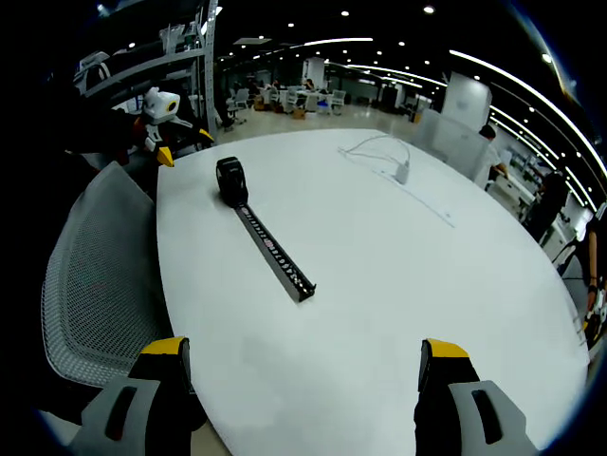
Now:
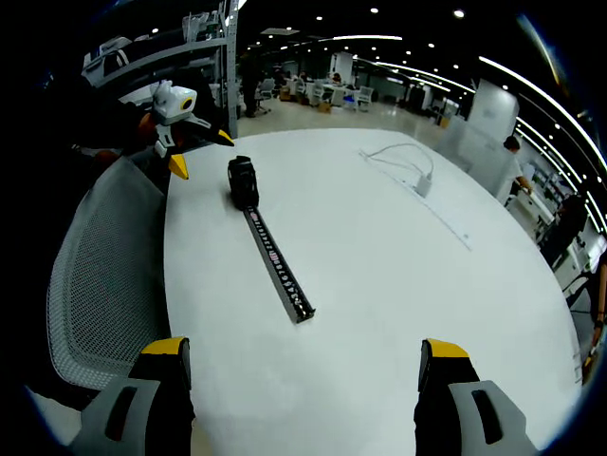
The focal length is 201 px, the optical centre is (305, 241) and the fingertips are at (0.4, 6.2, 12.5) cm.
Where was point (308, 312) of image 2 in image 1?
[309, 289]
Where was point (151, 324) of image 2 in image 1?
[150, 320]
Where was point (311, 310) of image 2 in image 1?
[312, 286]
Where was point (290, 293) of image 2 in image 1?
[289, 274]
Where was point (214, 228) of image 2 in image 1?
[207, 224]
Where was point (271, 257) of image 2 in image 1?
[266, 244]
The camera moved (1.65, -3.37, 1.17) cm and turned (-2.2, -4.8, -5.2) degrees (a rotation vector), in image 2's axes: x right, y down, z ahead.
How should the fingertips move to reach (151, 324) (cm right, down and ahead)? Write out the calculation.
In image 1: (150, 320)
Lens distortion: too large to triangulate
Depth ≈ 19.4 cm
Right of the camera ≈ -20.7 cm
Down from the camera ≈ 11.1 cm
Offset = (right, down, depth) - fingertips = (-20.7, 11.1, 19.4) - (0.4, 6.2, 12.5) = (-21.1, 4.9, 6.9) cm
Is that point where the fingertips would close? no
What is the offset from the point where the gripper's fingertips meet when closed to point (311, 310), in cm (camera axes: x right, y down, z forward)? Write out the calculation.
In image 1: (312, 286)
Lens distortion: small
Corrected for the turn = (312, 286) rotated by (2.2, 4.8, 5.2) degrees = (325, 279)
Disparity in y = 279 - 310 = -31 px
Pixels from centre = 279 - 241 = 38 px
Depth = (focal length * move down - pixels from centre * move ahead) / disparity = (201 * (-3.37) - 38 * 1.17) / (-31) = (-677.37 - 44.46) / (-31) = -721.83 / (-31) = 23.3 cm
Right of the camera ≈ 0.7 cm
Down from the camera ≈ 8.3 cm
Offset = (right, down, depth) - fingertips = (0.7, 8.3, 23.3) - (0.4, 6.2, 12.5) = (0.3, 2.1, 10.8) cm
Is that point where the fingertips would close? no
